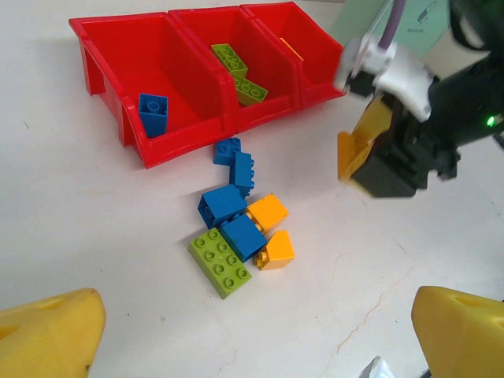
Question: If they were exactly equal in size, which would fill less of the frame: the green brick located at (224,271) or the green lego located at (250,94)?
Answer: the green lego

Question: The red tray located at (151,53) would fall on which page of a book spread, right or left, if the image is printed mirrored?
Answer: right

